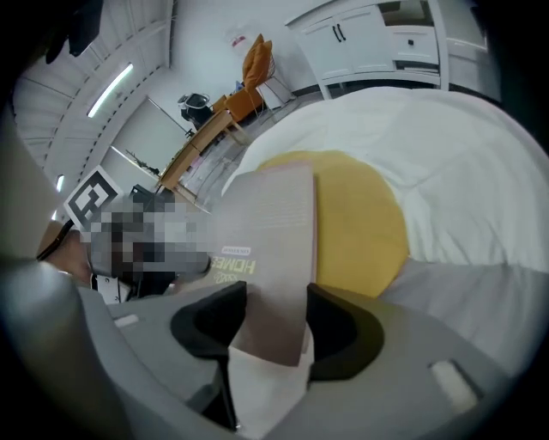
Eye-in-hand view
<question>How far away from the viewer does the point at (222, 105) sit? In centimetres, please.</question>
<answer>Approximately 229.6 centimetres.</answer>
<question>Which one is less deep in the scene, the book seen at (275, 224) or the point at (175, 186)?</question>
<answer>The book seen at (275, 224) is closest.</answer>
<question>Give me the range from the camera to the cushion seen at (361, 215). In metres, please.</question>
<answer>Around 0.182 metres.</answer>
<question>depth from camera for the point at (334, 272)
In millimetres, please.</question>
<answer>Roughly 169 millimetres.</answer>
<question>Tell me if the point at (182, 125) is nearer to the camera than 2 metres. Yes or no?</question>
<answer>No.</answer>
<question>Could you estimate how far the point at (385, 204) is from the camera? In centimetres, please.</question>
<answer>Somewhere near 16.9 centimetres.</answer>
